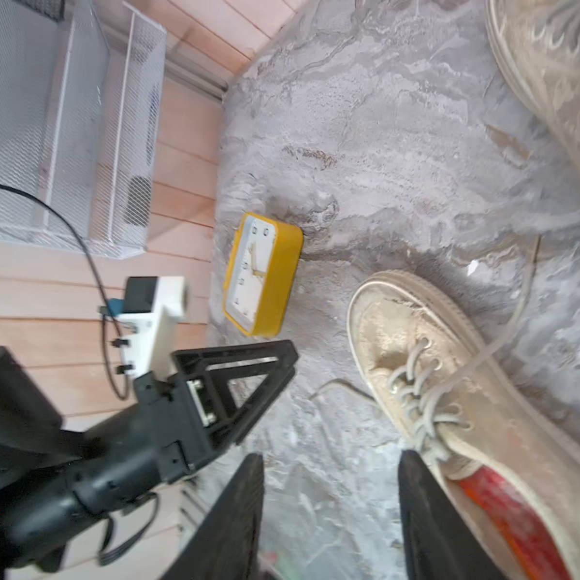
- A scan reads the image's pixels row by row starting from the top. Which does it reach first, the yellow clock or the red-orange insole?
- the yellow clock
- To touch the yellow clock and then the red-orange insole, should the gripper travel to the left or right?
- right
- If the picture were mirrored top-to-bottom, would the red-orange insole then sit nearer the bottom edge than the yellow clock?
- no
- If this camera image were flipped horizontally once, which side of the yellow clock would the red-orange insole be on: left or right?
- left
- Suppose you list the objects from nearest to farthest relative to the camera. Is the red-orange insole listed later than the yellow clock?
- no
